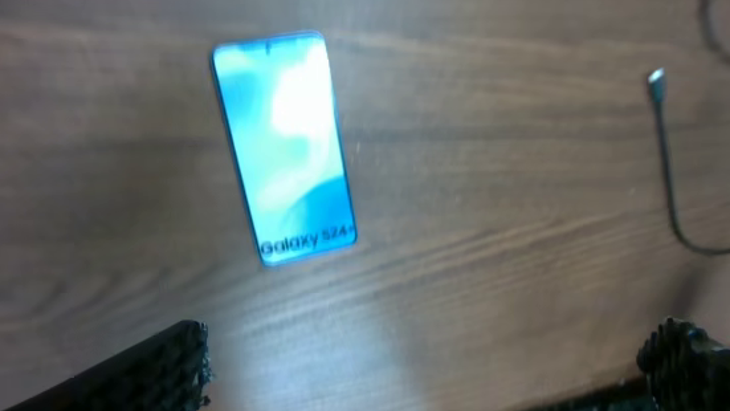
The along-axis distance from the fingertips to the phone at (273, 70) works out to 9.1 in.
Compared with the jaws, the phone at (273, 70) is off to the left.
